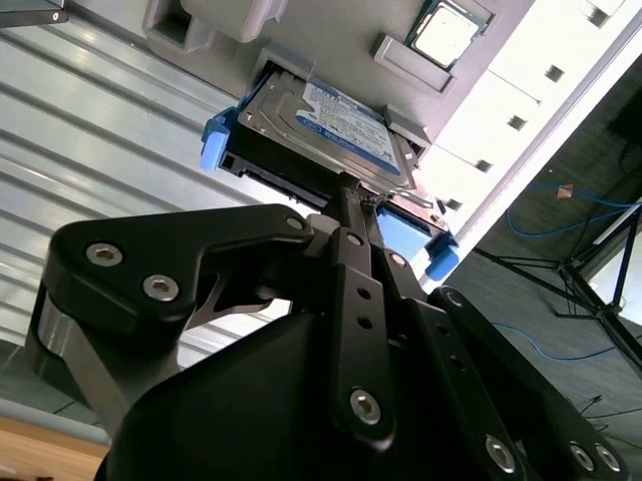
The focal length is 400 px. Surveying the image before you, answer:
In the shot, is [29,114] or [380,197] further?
[29,114]

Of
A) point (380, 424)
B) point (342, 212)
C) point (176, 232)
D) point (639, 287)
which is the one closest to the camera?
point (380, 424)

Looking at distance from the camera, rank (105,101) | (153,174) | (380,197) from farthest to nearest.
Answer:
(153,174) > (105,101) > (380,197)

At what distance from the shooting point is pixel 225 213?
0.334 ft

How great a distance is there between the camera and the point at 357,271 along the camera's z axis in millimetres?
100

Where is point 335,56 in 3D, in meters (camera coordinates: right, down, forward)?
(0.011, -0.125, 0.272)

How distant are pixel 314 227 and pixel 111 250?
0.203ft

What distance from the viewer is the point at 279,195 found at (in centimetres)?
33.9

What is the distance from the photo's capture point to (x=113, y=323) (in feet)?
0.228

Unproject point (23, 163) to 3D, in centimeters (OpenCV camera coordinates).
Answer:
(-25.0, -6.3, 33.1)

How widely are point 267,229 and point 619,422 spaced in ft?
7.463

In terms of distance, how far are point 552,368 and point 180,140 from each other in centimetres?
174.7

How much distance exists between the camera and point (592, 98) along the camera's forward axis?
0.946 feet

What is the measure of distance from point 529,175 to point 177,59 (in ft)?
0.934

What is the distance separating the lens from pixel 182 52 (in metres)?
0.240

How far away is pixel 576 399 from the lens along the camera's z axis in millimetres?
1672

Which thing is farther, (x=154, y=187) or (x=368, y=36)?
(x=154, y=187)

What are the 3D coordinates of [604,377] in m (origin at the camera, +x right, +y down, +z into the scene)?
(1.161, 0.568, 1.601)

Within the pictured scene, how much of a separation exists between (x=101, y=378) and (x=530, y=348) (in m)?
1.744

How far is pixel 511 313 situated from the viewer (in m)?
1.444

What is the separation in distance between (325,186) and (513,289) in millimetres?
1415

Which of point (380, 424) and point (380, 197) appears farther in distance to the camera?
point (380, 197)

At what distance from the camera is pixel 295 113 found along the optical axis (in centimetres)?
18.8
